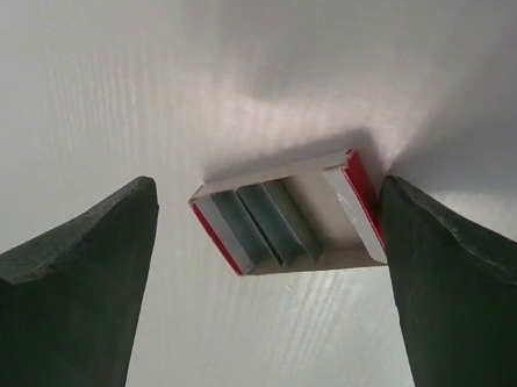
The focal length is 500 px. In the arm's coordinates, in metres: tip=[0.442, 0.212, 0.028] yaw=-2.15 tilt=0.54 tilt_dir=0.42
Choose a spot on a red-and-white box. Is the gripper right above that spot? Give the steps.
Red-and-white box: at (325, 180)
Going straight down, the gripper lands at: (287, 160)
Gap right in the picture ≈ 0.013 m
Gap up in the picture ≈ -0.003 m
Picture right, in the arm's axes = (cos(yaw), sin(yaw)) = (cos(-2.15), sin(-2.15)) = (-0.547, -0.837)
Picture up, in the arm's axes = (-sin(yaw), cos(yaw)) = (0.837, -0.547)
Move = gap right · picture right + gap up · picture up = 0.013 · (-0.547, -0.837) + (-0.003) · (0.837, -0.547) = (-0.010, -0.009) m
New position = tip + move = (0.442, 0.212) + (-0.010, -0.009) = (0.432, 0.203) m
Distance to move = √((-0.010)² + (-0.009)²) = 0.013 m
Lined up (within 0.02 m)? 0.013 < 0.02, so yes
